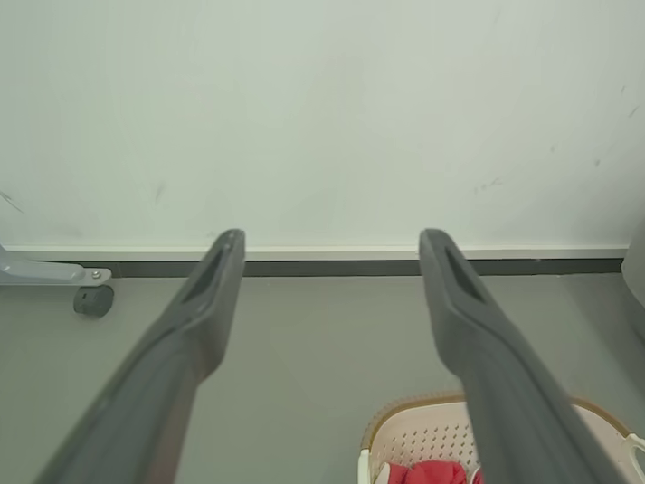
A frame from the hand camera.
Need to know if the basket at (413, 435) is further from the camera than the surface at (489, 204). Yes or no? No.
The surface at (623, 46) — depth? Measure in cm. 61.8
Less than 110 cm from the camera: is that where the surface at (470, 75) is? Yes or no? Yes.
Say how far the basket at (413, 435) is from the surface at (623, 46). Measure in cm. 62.4
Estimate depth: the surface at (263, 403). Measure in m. 0.628
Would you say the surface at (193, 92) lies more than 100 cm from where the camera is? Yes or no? No.
